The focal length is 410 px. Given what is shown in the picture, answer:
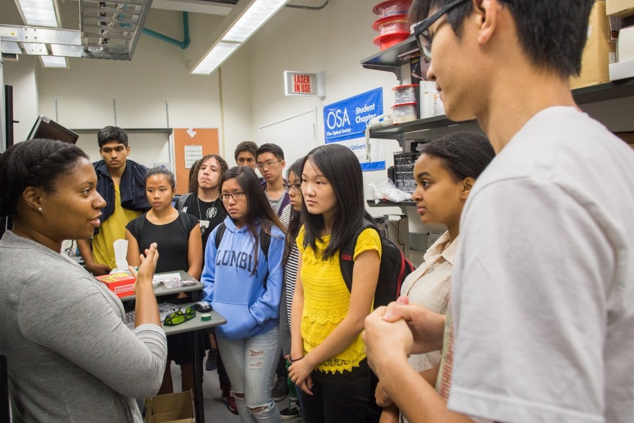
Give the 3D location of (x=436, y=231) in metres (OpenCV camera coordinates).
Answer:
(0.73, 0.12, 2.58)

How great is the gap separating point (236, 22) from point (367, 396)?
316 centimetres

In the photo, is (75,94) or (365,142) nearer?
(365,142)

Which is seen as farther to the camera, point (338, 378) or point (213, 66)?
point (213, 66)

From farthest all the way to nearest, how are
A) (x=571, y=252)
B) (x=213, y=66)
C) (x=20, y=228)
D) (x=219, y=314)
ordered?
(x=213, y=66) > (x=219, y=314) > (x=20, y=228) > (x=571, y=252)

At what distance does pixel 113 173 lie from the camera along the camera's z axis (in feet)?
9.09

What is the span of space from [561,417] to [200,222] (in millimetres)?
2586

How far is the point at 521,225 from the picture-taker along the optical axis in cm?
37

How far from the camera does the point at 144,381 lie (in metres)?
0.99

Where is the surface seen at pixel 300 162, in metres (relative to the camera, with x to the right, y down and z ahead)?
(-0.09, -0.26, 2.18)

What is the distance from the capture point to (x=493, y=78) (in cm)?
48

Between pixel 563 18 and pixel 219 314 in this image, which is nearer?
pixel 563 18

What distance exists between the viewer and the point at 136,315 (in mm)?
1186

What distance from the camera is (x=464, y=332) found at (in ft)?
1.26

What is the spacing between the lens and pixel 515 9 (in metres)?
0.47

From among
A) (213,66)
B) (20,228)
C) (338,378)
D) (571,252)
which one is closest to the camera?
(571,252)

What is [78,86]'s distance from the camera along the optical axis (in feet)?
16.5

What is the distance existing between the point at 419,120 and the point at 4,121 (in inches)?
80.5

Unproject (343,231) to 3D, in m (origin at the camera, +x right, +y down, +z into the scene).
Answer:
(0.10, 0.07, 1.53)

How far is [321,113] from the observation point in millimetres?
4253

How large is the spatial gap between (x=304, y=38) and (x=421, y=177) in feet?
12.1

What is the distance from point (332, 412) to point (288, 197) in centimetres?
168

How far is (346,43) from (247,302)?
110 inches
